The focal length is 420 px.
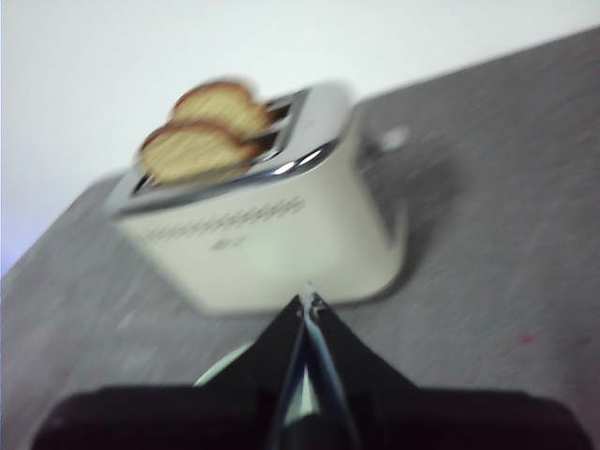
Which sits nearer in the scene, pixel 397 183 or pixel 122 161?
pixel 397 183

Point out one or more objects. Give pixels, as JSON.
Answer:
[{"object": "plate", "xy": [219, 367]}]

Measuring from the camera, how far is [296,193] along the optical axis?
0.324 metres

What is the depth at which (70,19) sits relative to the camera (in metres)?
0.773

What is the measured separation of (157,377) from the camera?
46.3cm

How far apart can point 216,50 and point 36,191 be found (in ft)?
2.199

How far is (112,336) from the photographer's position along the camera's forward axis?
1.810 feet

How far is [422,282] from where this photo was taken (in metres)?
0.414

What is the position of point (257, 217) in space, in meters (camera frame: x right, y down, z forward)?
(-0.041, -0.005, 0.346)

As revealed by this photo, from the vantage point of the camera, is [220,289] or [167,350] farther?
[167,350]

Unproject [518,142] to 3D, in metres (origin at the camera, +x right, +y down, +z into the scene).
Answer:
(0.254, -0.097, 0.511)

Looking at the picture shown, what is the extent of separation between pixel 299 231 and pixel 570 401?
227 mm

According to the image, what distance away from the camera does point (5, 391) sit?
556 mm

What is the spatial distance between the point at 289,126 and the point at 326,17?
0.425m

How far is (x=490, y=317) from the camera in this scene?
1.177 feet

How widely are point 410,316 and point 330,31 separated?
0.521 meters

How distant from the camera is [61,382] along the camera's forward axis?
52.5 centimetres

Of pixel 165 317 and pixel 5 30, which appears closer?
pixel 165 317
